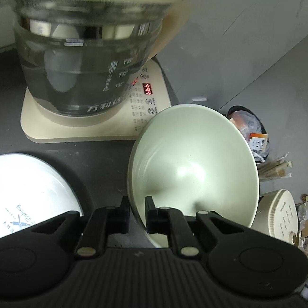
Depth estimate for pixel <171, 221>, please. 86 mm
Estimate the camera's range to pixel <87, 83>. 137 mm
between pixel <276, 216> and pixel <252, 140> which is further from camera pixel <252, 140>
Can you tell how far pixel <80, 95> is from the camera? 149 mm
Let me know the depth of pixel <1, 152>. 174 mm
Give me the depth of pixel <49, 129>. 190 mm
